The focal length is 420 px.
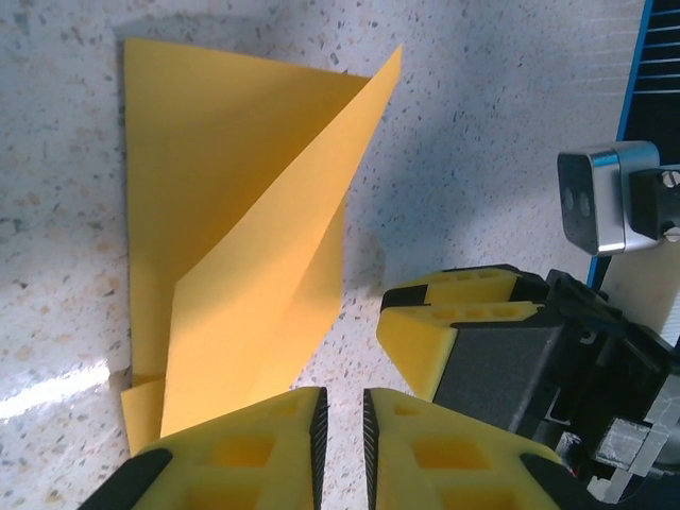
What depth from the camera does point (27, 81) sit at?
0.318ft

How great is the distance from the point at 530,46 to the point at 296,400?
0.985 ft

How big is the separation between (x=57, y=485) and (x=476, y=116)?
260 millimetres

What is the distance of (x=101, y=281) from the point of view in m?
0.12

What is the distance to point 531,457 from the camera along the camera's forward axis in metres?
0.06

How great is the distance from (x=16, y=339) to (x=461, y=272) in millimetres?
182

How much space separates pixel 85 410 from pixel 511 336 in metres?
0.14

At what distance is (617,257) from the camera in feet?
0.60

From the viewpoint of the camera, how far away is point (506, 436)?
0.07 metres

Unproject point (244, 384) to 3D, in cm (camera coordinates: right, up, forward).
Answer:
(-3.7, -5.1, 16.1)

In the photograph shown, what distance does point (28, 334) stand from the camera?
0.11 meters

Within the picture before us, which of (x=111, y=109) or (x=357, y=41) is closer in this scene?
(x=111, y=109)

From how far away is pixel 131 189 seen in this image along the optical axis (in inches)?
4.66

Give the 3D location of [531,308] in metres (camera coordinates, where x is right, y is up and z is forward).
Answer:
(0.075, -0.021, 0.162)

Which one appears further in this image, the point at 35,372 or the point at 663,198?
the point at 663,198

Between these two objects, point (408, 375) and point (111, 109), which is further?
point (408, 375)

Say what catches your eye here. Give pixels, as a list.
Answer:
- paper plane [244,244]

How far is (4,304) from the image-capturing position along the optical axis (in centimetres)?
10.4
